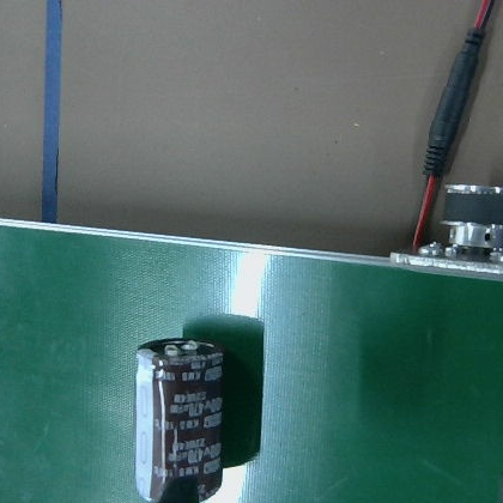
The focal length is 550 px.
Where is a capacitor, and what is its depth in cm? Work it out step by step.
Location: (177, 425)
Edges: (135, 419), (220, 420)
Apparent span = sqrt((220 - 135)^2 + (420 - 419)^2) = 85 px
True span ≈ 3.0 cm
Depth = focal length * true span / apparent span = 550 * 3.0 / 85 = 19.4 cm
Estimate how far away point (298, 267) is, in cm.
18.9
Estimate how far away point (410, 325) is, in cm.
17.9
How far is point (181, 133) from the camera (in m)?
0.272
